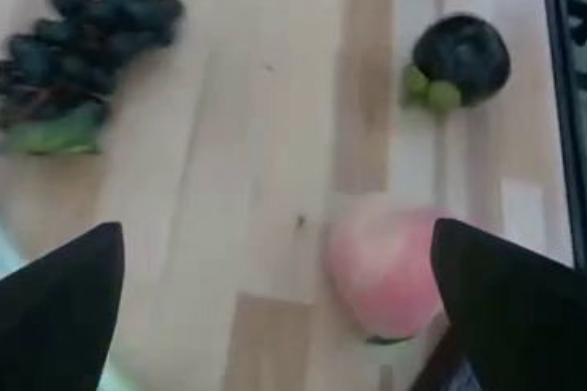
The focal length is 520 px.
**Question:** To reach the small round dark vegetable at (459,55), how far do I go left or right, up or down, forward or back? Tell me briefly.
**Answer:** Approximately 13.8 cm right, 0.1 cm up and 24.3 cm forward.

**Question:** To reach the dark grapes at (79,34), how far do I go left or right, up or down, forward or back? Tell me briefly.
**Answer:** Approximately 9.6 cm left, 1.9 cm up and 20.1 cm forward.

